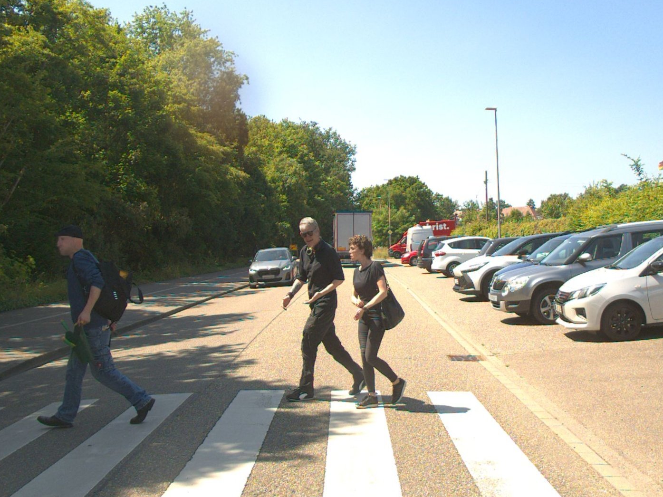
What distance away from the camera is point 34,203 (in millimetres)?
29467

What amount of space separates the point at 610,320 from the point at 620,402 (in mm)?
4252

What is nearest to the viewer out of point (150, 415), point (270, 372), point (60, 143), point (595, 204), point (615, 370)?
point (150, 415)

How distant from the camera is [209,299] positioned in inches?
999

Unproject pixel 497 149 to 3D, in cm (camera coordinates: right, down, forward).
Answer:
(922, -524, 4238)

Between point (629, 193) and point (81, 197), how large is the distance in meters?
19.8

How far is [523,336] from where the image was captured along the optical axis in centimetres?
1262

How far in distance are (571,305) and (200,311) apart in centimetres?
1135

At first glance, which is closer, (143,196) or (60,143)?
(60,143)

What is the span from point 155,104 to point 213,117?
25.3 m

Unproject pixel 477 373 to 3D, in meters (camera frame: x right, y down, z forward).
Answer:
(1.80, 1.47, 9.37)

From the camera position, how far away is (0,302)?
20.4 m

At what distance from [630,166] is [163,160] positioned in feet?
69.8

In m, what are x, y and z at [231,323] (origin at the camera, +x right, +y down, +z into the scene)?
(-2.10, 1.50, 16.19)

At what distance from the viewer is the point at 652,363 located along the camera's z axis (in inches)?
359

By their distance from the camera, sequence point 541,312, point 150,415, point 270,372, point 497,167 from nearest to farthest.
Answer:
point 150,415 → point 270,372 → point 541,312 → point 497,167

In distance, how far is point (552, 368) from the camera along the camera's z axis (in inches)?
370

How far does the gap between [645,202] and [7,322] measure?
17.9m

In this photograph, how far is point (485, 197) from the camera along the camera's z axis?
78.7 meters

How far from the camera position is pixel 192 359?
36.1 feet

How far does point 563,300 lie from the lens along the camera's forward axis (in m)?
12.1

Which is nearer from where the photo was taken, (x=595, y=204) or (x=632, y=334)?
(x=632, y=334)

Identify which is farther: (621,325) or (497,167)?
(497,167)
